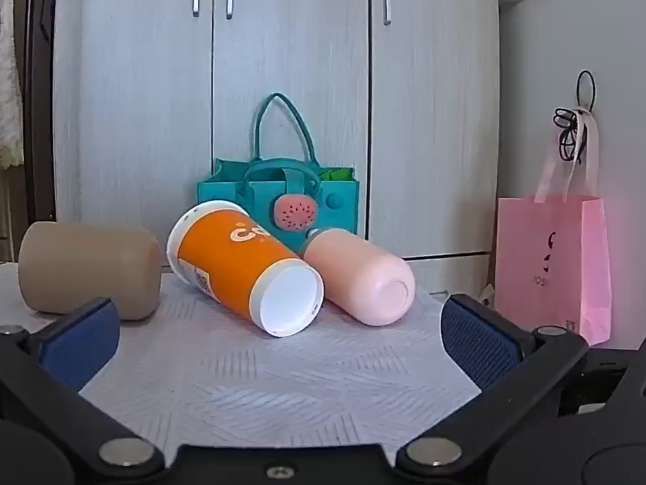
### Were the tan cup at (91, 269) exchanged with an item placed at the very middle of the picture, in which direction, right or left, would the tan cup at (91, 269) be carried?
right

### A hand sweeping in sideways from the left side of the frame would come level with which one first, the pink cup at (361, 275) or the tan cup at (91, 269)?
the tan cup

